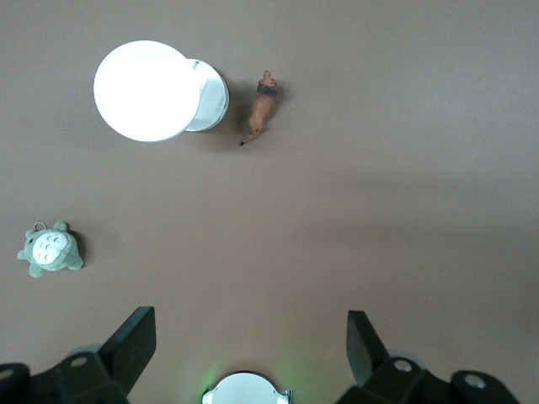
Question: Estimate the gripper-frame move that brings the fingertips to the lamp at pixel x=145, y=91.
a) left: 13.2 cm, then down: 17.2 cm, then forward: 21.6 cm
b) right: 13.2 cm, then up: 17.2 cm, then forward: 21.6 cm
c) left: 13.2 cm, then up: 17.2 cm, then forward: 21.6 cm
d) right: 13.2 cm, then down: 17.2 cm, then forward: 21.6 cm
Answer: c

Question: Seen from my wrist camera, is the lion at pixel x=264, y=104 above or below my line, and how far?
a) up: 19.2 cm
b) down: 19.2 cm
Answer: a

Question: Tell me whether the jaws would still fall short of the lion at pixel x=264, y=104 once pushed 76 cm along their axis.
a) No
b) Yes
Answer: a

